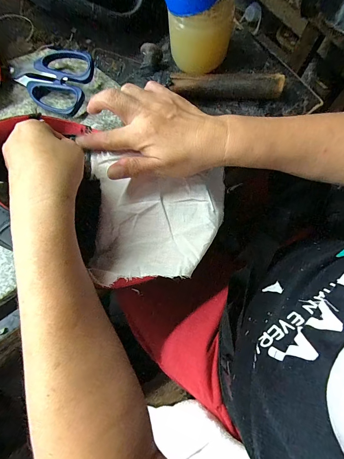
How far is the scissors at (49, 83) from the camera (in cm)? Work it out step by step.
Edges: (10, 70), (94, 70)
Real size across the line of sight ~ 10.6 cm
Size in pixels = 94 - 10 = 84 px
Focal length ~ 270 px
Depth = focal length * real size / size in pixels = 270 * 10.6 / 84 = 34.1 cm
